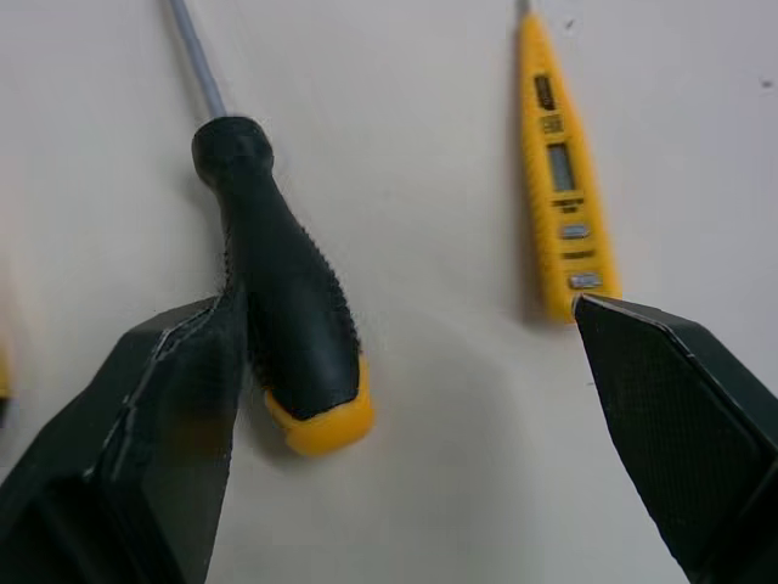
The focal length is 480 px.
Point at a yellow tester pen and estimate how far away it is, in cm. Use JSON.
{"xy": [576, 264], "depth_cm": 12.0}
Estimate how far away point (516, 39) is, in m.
0.149
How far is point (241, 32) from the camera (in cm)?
14.1
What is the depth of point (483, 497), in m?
0.101
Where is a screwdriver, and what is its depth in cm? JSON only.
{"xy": [304, 341], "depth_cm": 9.9}
